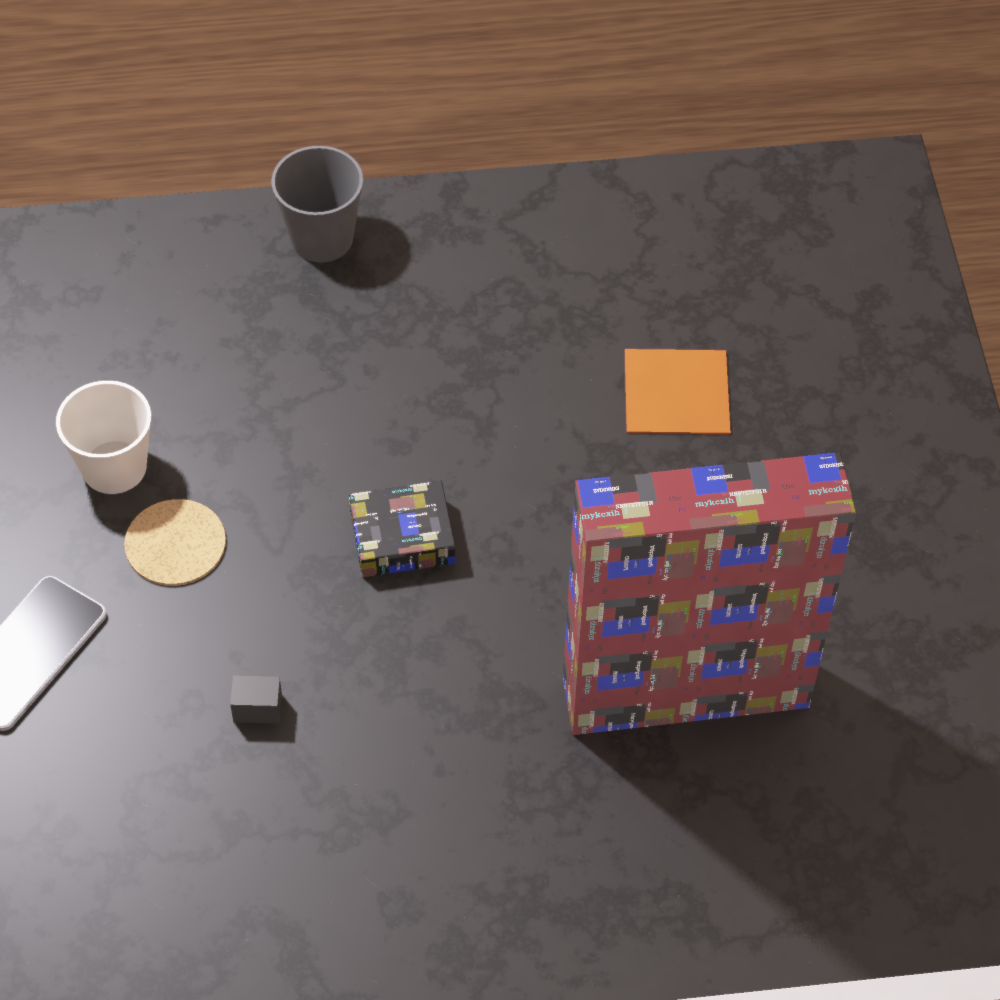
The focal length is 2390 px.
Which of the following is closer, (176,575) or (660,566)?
(660,566)

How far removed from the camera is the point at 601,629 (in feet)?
6.173

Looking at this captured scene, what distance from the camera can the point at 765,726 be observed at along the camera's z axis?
2.030 meters

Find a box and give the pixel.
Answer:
(402, 528)

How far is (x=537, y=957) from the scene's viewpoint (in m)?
1.911

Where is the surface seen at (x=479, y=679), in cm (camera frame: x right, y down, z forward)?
(-1.8, 15.4, 205.3)

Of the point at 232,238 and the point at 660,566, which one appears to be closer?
the point at 660,566

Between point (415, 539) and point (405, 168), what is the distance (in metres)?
1.226

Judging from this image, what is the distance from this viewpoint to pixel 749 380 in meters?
2.233

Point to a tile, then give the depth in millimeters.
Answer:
[676, 391], 2222 millimeters

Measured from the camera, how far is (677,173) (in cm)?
237.5

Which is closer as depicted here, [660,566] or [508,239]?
[660,566]

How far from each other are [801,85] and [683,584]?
5.348 feet

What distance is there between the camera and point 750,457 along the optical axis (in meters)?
2.185

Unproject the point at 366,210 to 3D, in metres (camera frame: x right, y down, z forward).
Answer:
(-0.131, -0.284, 2.345)

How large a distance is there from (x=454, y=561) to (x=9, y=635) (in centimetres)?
39.2

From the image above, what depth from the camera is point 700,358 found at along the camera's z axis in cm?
224.4

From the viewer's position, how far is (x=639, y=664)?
193.6cm

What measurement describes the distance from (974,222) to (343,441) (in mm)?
1295
